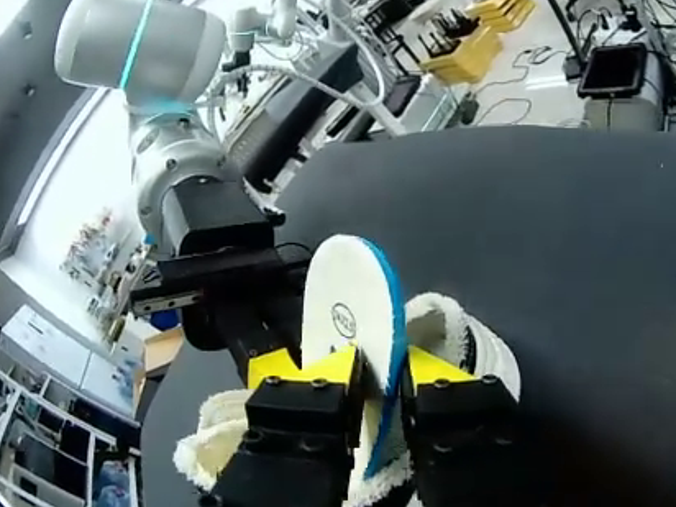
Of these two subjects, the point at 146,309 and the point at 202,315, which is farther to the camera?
the point at 202,315

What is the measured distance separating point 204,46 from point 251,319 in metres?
0.240

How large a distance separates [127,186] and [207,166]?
14.888 ft

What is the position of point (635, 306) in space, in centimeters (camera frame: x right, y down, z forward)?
(13.4, 2.8, 11.4)

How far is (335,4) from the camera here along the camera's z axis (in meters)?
1.378

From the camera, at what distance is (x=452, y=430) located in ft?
0.237

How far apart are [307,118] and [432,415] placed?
4.086 ft

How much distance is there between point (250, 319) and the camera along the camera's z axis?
0.177m

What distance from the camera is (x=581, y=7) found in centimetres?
137.5

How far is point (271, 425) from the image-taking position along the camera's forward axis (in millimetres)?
79

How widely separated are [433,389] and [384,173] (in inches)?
12.01

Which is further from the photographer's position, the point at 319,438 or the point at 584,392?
the point at 584,392

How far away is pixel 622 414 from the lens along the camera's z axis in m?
0.097

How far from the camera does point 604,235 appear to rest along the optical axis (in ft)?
0.472

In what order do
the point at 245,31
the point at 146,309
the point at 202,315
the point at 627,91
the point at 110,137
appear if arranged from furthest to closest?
the point at 110,137 > the point at 245,31 > the point at 627,91 > the point at 202,315 > the point at 146,309

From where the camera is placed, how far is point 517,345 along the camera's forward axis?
157 millimetres

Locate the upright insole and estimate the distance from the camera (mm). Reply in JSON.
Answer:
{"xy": [345, 304], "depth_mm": 123}

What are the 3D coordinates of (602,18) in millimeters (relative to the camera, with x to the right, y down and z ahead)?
(854, -771, 691)
